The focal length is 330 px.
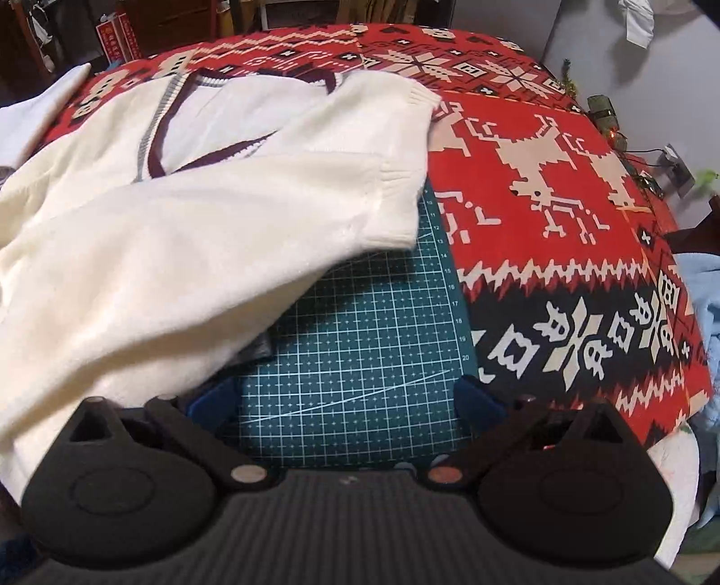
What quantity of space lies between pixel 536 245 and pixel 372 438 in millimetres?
161

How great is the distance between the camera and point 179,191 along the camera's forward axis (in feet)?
0.480

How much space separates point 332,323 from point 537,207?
0.174 m

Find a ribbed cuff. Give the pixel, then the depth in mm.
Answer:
[396,203], 168 mm

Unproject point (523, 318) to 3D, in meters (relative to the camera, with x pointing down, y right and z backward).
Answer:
(0.013, 0.101, -0.175)

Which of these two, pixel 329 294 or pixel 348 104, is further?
pixel 348 104

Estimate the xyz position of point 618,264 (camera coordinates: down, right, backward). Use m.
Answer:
(-0.025, 0.207, -0.195)

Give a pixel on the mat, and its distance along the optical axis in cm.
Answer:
(360, 342), 16.6 cm

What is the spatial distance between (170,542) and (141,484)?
0.016m

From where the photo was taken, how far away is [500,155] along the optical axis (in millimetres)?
236

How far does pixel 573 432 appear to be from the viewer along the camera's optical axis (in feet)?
0.206

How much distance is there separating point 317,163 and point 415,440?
0.149 metres

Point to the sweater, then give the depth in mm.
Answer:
(180,252), 128 mm

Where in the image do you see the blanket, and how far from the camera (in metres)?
(563, 189), 0.223 metres

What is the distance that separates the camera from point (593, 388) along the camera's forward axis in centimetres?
15.7

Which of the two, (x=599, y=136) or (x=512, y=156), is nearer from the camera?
(x=512, y=156)

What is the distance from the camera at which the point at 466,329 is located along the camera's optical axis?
170mm

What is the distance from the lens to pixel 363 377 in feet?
0.520

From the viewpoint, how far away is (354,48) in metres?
0.319

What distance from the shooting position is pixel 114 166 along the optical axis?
219 millimetres
